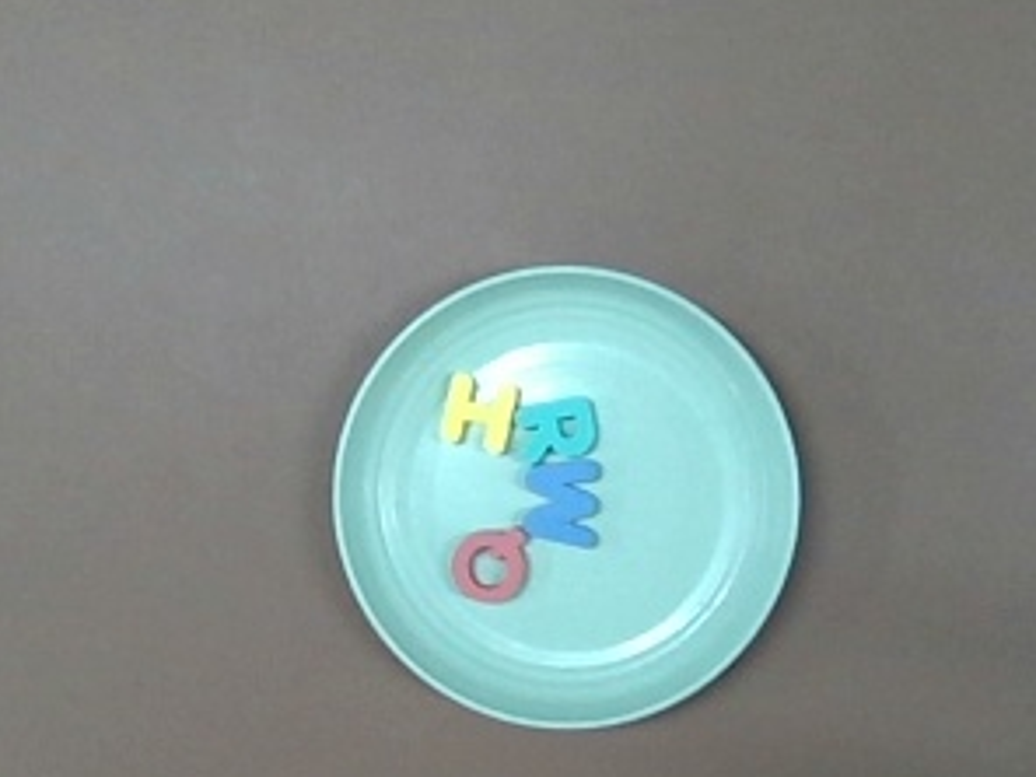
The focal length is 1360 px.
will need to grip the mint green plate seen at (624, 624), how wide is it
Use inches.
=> 7.8
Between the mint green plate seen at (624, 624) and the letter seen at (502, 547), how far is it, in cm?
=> 6.4
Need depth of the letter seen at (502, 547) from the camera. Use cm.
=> 60.7
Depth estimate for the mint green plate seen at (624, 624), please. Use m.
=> 0.600
